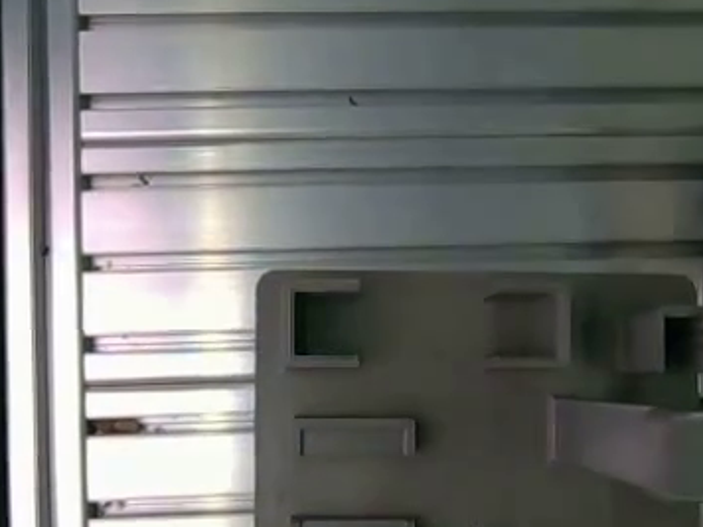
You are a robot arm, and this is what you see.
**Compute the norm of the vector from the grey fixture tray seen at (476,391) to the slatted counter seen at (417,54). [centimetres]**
17.1

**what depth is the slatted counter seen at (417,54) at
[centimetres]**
40.4

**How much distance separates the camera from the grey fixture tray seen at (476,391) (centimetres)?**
37.5

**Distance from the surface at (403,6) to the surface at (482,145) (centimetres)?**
8.0

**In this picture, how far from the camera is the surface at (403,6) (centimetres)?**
40.7

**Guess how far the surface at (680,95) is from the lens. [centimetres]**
41.0

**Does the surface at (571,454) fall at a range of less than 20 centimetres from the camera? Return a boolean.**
False

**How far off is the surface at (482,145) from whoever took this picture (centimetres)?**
39.9

